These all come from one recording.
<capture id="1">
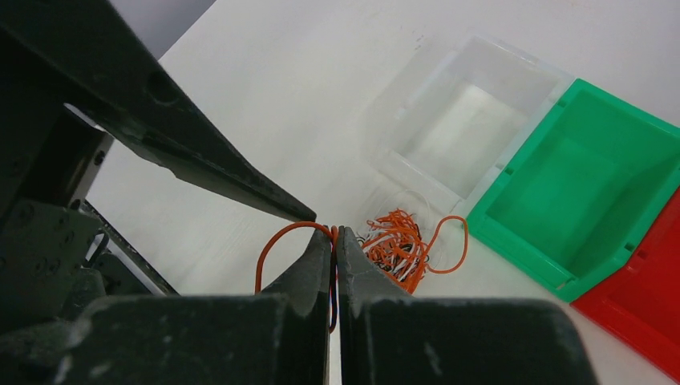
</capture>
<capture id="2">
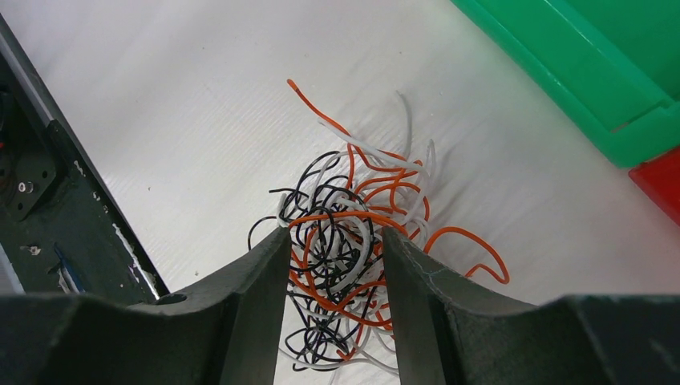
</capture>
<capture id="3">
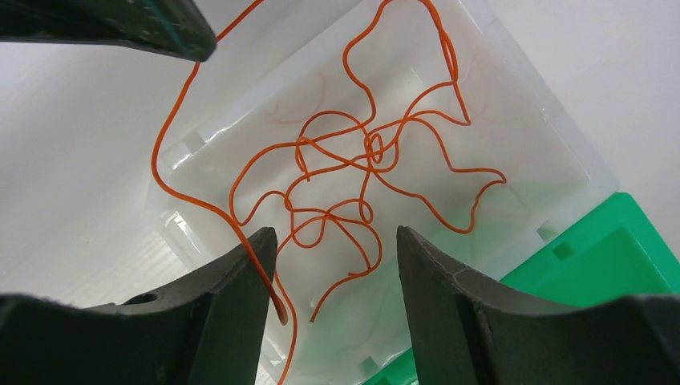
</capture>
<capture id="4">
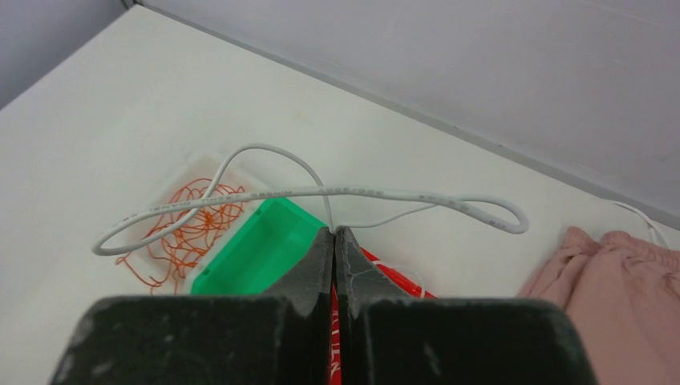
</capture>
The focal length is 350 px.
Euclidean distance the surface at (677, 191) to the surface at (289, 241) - 565 millimeters
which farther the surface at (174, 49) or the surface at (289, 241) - the surface at (174, 49)
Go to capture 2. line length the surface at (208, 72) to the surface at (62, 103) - 154 millimeters
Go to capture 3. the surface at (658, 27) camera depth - 209 millimeters
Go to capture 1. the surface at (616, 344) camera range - 331 millimeters
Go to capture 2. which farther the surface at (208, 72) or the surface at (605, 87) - the surface at (208, 72)
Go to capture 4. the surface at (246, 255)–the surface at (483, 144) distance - 415 millimeters
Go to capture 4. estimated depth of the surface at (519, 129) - 540 millimeters
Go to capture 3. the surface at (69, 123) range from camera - 209 millimeters
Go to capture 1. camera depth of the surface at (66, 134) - 122 millimeters
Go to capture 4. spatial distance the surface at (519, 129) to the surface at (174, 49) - 626 millimeters
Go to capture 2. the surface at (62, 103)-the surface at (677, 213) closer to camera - the surface at (677, 213)
